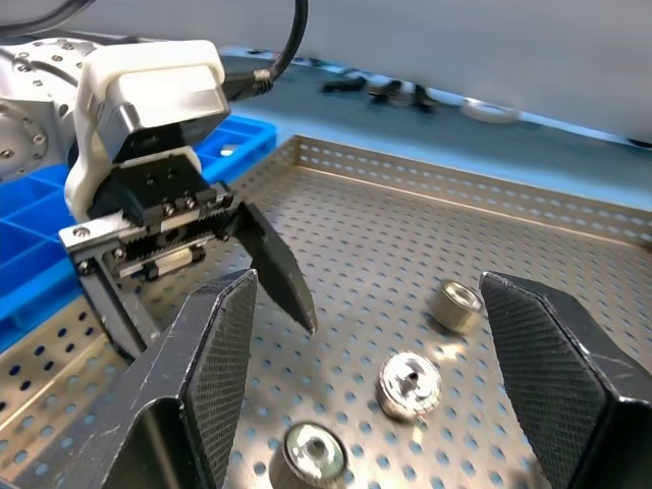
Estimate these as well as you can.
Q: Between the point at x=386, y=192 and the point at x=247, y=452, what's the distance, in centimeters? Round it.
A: around 31 cm
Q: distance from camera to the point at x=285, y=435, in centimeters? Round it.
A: around 18 cm
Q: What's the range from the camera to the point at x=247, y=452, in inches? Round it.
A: around 8 in
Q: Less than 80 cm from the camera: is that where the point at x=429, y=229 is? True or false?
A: true
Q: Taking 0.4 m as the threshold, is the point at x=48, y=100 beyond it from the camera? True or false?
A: false
